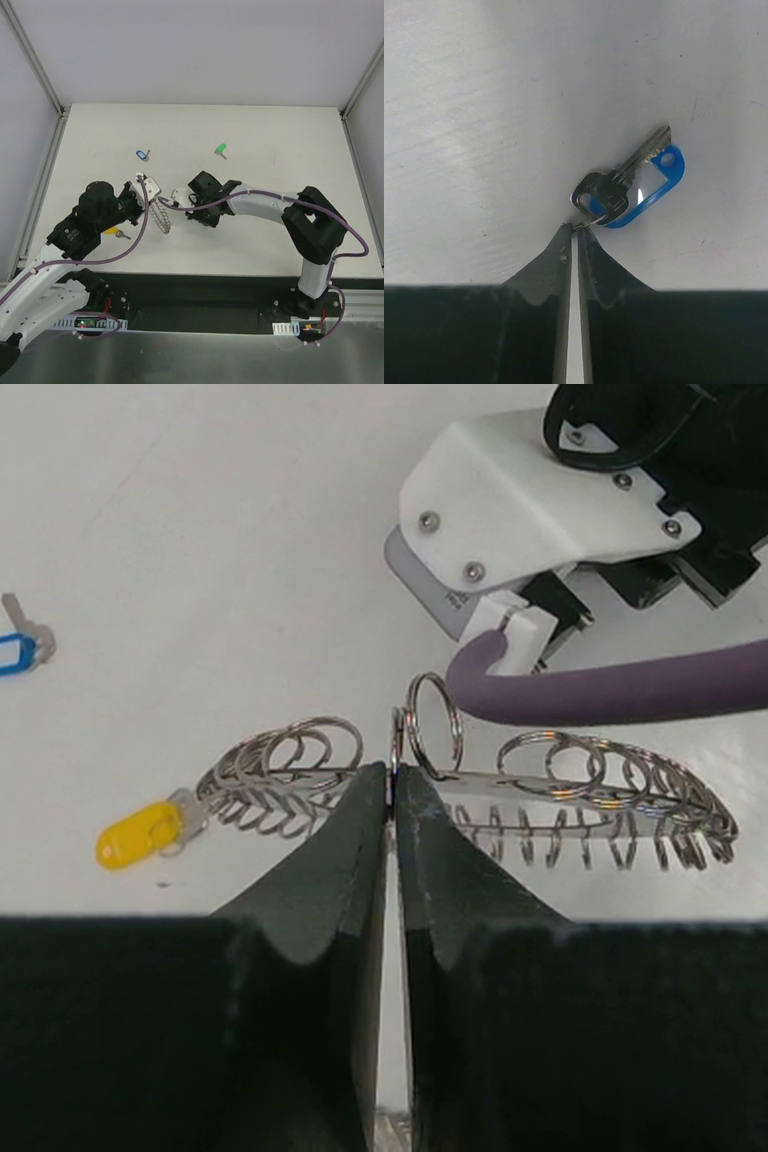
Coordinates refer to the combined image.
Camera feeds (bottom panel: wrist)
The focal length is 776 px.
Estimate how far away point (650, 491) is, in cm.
22.6
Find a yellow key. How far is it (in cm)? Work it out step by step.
Location: (136, 835)
Endpoints: (139, 808), (160, 853)
Size in pixels = √((160 - 139)² + (853 - 808)²) = 50 px
True size ≈ 2.4 cm
Distance = focal length · true size / size in pixels = 776 · 2.4 / 50 = 37.2 cm
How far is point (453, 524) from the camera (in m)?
0.211
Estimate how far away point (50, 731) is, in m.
0.406
